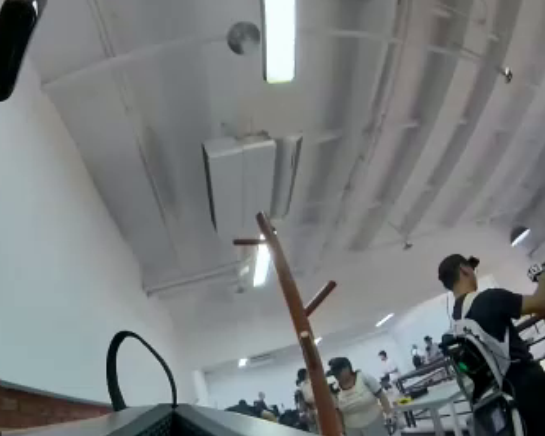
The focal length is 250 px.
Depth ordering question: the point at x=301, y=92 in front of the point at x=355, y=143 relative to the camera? yes
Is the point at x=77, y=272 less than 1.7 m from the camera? yes
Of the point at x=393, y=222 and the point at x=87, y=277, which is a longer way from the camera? the point at x=393, y=222
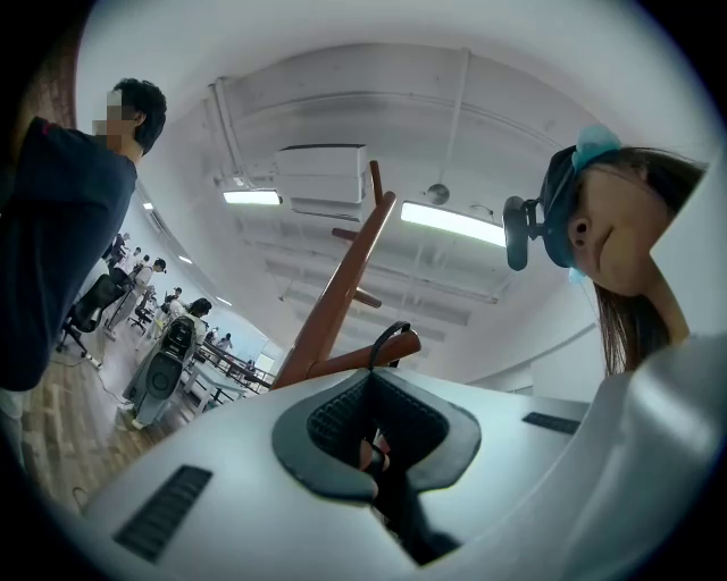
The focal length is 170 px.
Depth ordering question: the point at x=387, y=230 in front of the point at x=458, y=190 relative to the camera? no
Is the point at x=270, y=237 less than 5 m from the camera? yes
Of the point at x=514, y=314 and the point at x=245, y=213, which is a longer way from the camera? the point at x=245, y=213
